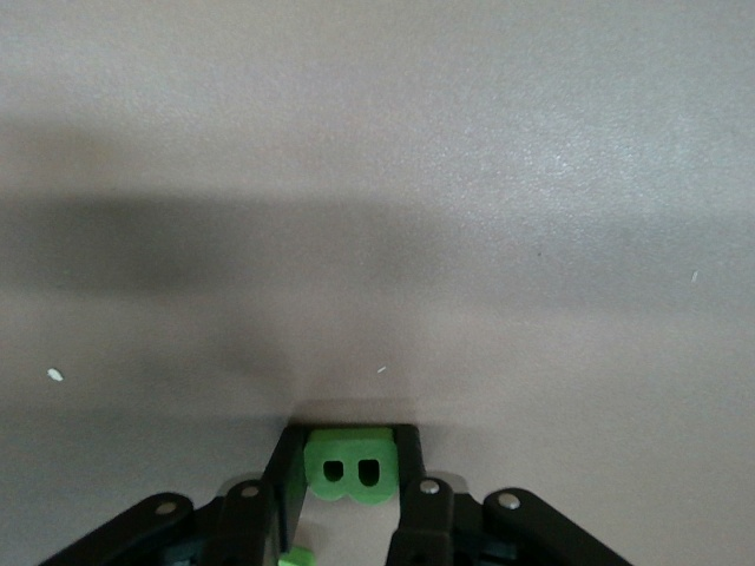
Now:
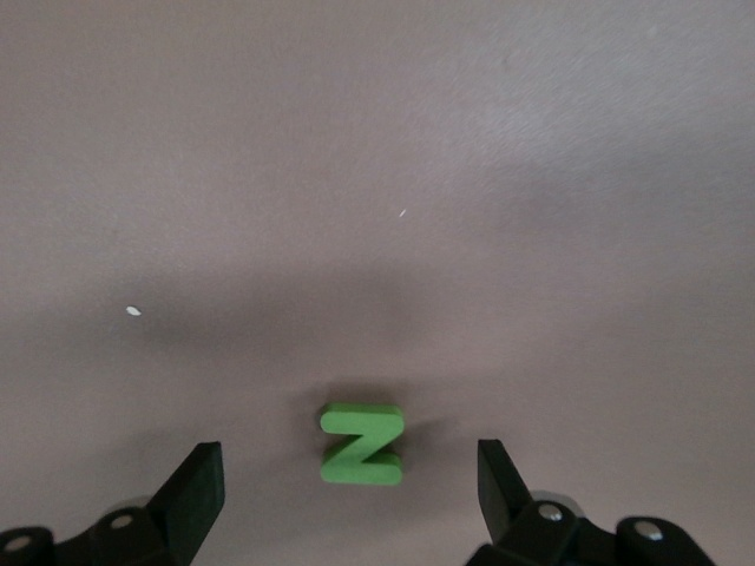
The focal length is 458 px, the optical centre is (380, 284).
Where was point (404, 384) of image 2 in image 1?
[328, 535]
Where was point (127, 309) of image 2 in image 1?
[49, 373]
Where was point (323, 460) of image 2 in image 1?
out of view
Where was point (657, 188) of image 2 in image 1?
[653, 425]
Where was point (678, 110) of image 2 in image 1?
[702, 357]
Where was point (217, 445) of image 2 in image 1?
on the gripper
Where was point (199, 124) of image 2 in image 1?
[193, 202]
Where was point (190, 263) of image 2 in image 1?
[136, 345]
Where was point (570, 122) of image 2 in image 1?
[591, 333]
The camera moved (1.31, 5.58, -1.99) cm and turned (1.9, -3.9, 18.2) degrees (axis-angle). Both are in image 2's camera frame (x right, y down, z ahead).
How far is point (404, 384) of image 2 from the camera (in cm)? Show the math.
Same point in image 1: (328, 535)
Lens distortion: small
Corrected for the turn = (328, 535) rotated by (-1.9, 3.9, -18.2) degrees = (443, 554)
Disparity in y = 554 - 384 = 170 px
Pixels from centre = 554 - 284 = 270 px
Depth = (focal length × move down - pixels from centre × move ahead) / disparity = (458 × 5.58 - 270 × (-1.99)) / 170 = (2555.64 - (-537.3)) / 170 = 3092.94 / 170 = 18.2 cm
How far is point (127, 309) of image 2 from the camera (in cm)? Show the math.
Same point in image 1: (49, 373)
Lens distortion: small
Corrected for the turn = (49, 373) rotated by (-1.9, 3.9, -18.2) degrees = (135, 476)
Disparity in y = 476 - 309 = 167 px
Pixels from centre = 476 - 284 = 192 px
Depth = (focal length × move down - pixels from centre × move ahead) / disparity = (458 × 5.58 - 192 × (-1.99)) / 167 = (2555.64 - (-382.08)) / 167 = 2937.72 / 167 = 17.6 cm
